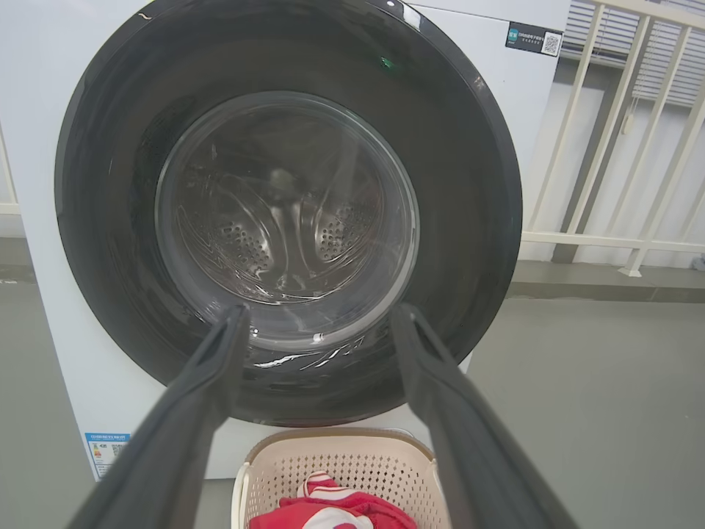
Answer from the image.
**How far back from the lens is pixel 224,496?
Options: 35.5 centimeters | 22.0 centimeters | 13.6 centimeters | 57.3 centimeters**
57.3 centimeters

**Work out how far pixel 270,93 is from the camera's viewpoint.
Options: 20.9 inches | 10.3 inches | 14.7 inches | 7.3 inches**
14.7 inches

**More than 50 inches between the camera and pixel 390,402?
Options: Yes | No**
No

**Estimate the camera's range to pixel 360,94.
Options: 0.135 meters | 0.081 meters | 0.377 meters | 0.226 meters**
0.377 meters

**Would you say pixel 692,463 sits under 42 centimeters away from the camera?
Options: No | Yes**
No

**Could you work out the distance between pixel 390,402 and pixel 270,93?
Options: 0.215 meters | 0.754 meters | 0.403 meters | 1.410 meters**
0.403 meters

